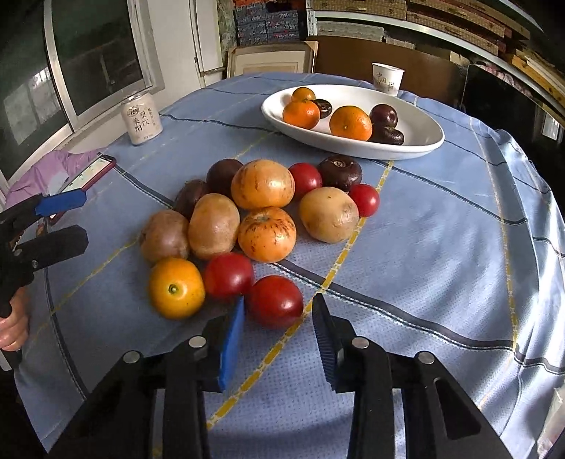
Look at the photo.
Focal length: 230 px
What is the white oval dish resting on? The white oval dish is resting on a table covered with a blue cloth.
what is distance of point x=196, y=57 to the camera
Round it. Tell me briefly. About 111 centimeters from the camera.
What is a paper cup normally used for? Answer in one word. Drinking
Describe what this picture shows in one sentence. Black gripper fingers reach toward a group of red, orange and brown round produce on a blue cloth with yellow and dark lines, with a white dish holding more produce behind.
